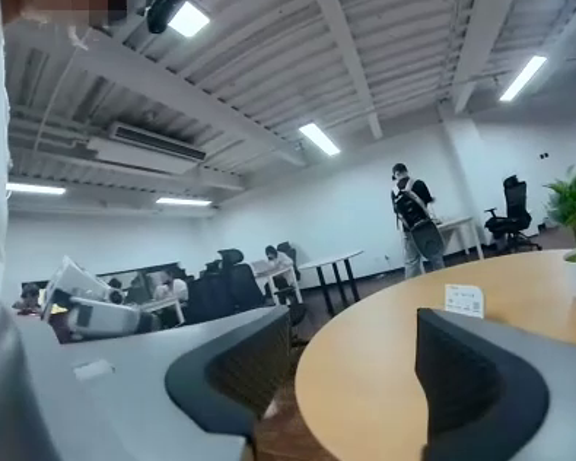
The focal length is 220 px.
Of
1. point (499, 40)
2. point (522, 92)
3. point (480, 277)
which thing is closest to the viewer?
point (480, 277)

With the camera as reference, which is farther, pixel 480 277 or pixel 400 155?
pixel 400 155

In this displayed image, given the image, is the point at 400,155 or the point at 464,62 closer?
the point at 464,62

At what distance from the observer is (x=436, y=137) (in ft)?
12.165

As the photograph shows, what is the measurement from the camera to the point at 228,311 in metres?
2.032

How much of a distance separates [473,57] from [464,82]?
0.460 metres

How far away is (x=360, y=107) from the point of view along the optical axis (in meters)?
3.473

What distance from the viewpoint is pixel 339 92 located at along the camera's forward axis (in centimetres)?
302.1

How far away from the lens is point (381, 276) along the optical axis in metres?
4.396

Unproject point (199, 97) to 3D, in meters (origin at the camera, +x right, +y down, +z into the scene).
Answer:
(-1.194, -1.607, 2.532)

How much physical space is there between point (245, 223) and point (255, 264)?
196.1 centimetres

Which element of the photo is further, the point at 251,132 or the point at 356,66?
the point at 251,132

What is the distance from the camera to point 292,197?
5.431m

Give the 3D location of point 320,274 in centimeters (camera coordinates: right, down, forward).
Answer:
(47.3, 68.8, 337.5)

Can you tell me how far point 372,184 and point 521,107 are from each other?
4.008m

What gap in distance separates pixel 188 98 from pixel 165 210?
380.8cm

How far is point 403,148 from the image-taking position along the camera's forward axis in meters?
4.085

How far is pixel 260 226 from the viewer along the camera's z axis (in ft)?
19.349

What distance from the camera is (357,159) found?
4.599 metres

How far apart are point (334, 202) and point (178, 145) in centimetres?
327.8

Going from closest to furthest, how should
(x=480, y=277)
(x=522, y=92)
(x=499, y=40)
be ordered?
(x=480, y=277) < (x=499, y=40) < (x=522, y=92)

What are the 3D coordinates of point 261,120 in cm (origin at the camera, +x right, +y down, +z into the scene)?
(-51.4, -184.3, 358.0)

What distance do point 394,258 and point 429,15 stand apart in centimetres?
428.8
